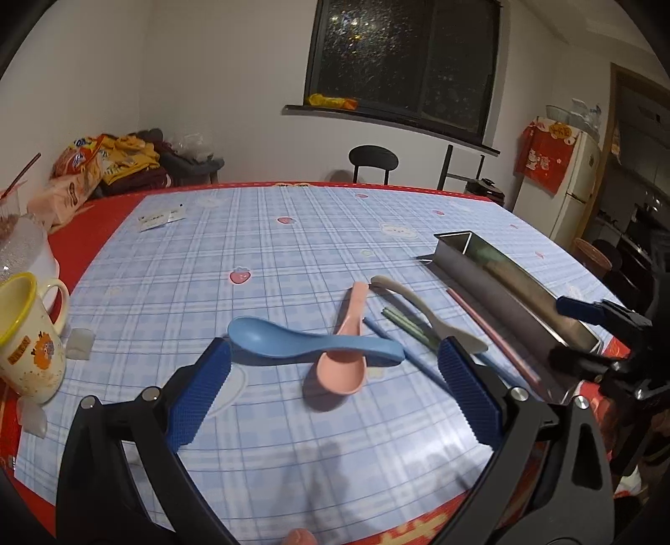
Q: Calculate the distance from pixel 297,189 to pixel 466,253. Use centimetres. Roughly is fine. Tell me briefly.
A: Between pixel 297,189 and pixel 466,253, the distance is 37 cm.
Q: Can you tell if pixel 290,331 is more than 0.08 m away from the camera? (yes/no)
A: yes
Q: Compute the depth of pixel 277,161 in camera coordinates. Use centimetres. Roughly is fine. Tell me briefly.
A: The depth of pixel 277,161 is 121 cm.
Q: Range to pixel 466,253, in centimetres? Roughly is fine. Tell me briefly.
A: Pixel 466,253 sits 39 cm from the camera.
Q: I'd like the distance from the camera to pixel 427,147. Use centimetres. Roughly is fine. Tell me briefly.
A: The range from the camera to pixel 427,147 is 140 cm.
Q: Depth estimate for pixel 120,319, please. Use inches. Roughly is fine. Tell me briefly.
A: In this image, the depth of pixel 120,319 is roughly 8 in.
